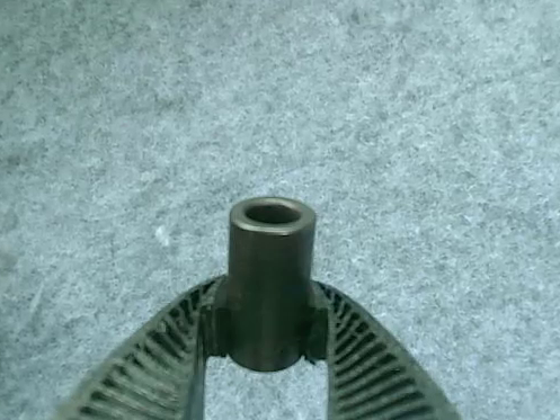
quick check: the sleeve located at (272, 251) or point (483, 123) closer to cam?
The sleeve located at (272, 251), by the look of it.
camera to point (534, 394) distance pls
About 17.3 cm.
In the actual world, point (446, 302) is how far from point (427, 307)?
Estimated: 0.7 cm.
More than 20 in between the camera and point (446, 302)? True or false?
false
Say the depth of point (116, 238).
Maybe 20.8 cm.
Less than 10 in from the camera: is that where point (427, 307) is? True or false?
true
